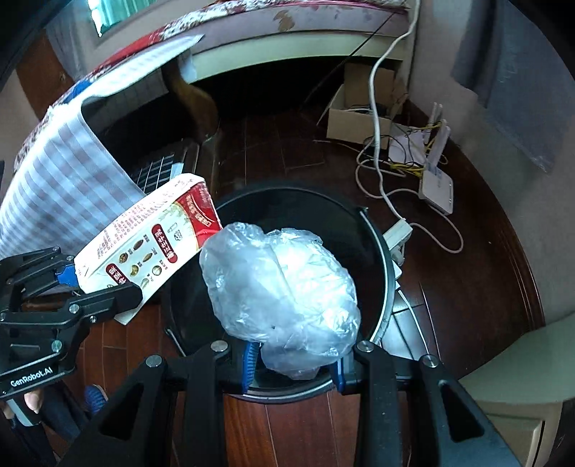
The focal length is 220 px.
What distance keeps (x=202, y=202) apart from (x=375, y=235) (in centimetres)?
15.9

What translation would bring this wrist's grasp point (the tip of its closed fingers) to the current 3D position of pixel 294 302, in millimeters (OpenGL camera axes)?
(1, 18, 55)

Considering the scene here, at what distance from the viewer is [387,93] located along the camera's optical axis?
2.044 ft

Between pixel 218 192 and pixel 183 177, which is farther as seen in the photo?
pixel 218 192

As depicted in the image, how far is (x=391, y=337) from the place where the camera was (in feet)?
1.224

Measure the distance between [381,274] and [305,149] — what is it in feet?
1.832

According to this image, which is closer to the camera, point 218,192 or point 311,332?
point 311,332

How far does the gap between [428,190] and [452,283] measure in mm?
236

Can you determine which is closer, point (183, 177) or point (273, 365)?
point (273, 365)

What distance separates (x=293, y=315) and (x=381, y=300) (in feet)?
0.457

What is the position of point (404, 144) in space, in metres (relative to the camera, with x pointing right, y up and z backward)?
(0.352, 0.314, -0.557)

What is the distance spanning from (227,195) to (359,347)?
0.766 ft

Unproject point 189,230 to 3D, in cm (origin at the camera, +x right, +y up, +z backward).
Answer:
(-6.7, 1.1, -13.6)

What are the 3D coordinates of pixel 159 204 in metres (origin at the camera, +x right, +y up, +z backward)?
(-0.080, 0.027, -0.117)

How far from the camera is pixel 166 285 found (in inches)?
8.33

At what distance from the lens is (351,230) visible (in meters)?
0.239

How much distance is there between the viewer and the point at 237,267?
0.271ft

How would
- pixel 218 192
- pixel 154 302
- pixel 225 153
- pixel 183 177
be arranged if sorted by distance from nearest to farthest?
pixel 183 177
pixel 154 302
pixel 218 192
pixel 225 153

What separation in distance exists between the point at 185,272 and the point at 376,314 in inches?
8.40

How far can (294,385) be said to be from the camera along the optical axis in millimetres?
159

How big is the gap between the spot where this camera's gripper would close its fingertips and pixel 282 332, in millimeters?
56

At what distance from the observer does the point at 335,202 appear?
237mm

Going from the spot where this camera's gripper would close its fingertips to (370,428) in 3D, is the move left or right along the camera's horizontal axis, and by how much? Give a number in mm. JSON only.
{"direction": "right", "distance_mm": 20}

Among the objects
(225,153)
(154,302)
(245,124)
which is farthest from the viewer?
(245,124)

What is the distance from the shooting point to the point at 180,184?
0.130 meters

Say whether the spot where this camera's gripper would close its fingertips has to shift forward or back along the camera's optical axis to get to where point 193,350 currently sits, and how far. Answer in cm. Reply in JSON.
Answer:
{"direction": "forward", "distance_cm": 5.7}

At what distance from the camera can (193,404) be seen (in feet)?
0.152
